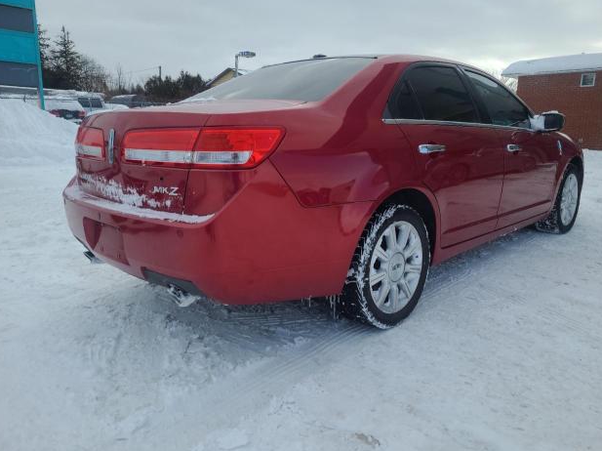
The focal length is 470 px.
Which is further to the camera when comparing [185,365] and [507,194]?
[507,194]

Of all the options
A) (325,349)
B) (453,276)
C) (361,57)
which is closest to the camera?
(325,349)

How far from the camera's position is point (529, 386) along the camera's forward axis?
6.79 ft

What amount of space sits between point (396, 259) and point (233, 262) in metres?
1.04

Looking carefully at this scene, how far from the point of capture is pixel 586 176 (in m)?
10.1

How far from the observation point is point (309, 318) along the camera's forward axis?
2.71m

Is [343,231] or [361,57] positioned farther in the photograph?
[361,57]

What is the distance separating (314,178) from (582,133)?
78.9ft

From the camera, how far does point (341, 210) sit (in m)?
2.15

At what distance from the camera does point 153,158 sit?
2.02 metres

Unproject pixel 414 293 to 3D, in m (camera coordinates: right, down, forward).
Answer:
(0.66, 0.40, 2.73)

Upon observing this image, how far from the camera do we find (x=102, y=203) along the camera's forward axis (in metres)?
2.28

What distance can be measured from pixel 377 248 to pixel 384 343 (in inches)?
19.8

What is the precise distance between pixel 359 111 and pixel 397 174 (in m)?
0.38

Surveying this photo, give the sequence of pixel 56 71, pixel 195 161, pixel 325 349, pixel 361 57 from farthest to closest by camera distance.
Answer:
1. pixel 56 71
2. pixel 361 57
3. pixel 325 349
4. pixel 195 161

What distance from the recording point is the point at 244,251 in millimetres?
1921

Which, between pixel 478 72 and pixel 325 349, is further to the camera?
pixel 478 72

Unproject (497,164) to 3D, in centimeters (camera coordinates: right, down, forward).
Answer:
(140, -43, 331)

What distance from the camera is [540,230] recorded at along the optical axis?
4874mm

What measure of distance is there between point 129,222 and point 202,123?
56 centimetres

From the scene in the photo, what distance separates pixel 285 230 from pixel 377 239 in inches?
24.1

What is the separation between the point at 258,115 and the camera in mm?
1967

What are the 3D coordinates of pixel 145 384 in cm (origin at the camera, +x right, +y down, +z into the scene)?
(-68, 70, 205)
